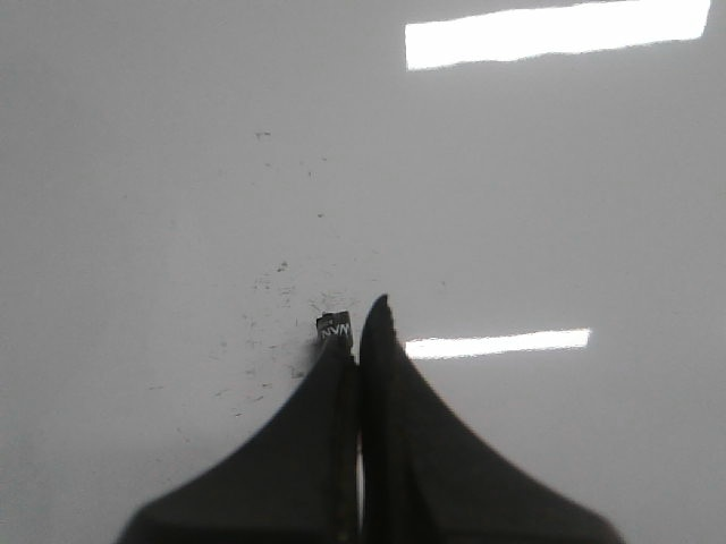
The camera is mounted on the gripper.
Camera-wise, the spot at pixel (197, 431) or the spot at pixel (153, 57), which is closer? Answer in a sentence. Between the spot at pixel (197, 431) and the spot at pixel (153, 57), the one that comes first in depth is the spot at pixel (197, 431).
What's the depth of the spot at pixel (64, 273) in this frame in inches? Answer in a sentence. In this image, the depth of the spot at pixel (64, 273) is roughly 13.8 in.
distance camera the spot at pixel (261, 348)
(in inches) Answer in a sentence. The distance from the camera to the spot at pixel (261, 348) is 13.3 in.
